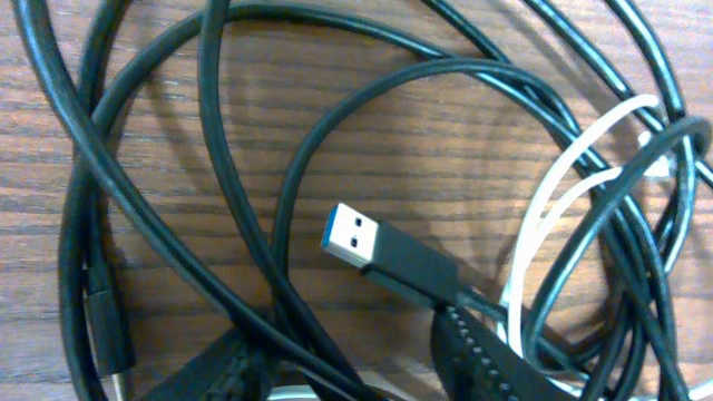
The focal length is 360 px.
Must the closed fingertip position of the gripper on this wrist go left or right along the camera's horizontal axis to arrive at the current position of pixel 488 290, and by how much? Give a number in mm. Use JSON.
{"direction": "right", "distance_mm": 44}

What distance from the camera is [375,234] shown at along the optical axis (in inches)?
3.68

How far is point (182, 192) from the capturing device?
3.78 inches

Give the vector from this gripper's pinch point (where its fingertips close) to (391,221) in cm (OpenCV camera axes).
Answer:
(1.1, -2.8, 1.7)

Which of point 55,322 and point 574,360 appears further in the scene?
point 574,360

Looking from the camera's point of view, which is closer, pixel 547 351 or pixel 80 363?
pixel 80 363

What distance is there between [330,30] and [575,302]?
12.5 cm

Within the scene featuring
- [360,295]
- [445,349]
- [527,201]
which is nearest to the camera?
[445,349]

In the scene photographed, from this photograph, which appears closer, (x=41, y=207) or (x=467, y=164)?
(x=41, y=207)

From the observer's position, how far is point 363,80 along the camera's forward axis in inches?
4.50

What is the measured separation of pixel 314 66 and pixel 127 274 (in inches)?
3.04

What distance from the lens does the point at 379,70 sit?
0.12m

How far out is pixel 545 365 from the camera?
117mm

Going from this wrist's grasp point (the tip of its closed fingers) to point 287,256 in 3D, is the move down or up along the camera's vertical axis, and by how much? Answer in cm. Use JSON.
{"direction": "up", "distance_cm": 1.9}

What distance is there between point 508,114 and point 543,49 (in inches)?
1.27

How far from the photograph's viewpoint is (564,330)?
0.13 metres

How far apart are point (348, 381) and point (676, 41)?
19.7 cm

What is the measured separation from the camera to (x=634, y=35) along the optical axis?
133mm

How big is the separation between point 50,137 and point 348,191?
77mm

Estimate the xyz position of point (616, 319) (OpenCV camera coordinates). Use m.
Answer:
(0.089, 0.041, 0.123)

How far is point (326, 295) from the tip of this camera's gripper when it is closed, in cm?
1.4

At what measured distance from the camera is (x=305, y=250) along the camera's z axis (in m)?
0.10

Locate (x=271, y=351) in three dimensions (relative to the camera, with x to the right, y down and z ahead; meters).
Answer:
(-0.017, 0.029, 0.070)

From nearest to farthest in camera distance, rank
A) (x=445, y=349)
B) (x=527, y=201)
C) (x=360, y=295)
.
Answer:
(x=445, y=349) → (x=360, y=295) → (x=527, y=201)

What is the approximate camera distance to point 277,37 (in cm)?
10.8

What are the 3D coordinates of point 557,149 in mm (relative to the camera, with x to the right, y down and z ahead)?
(74, -19, 133)
